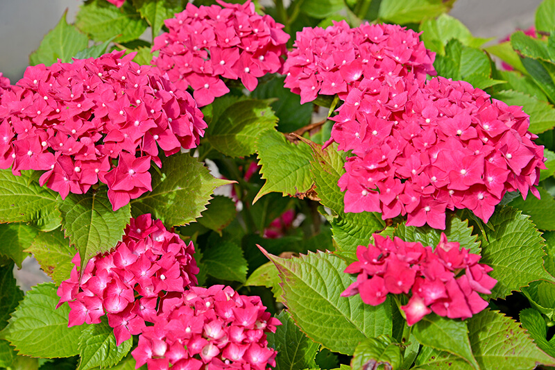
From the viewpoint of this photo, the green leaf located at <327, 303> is 0.615 m away.
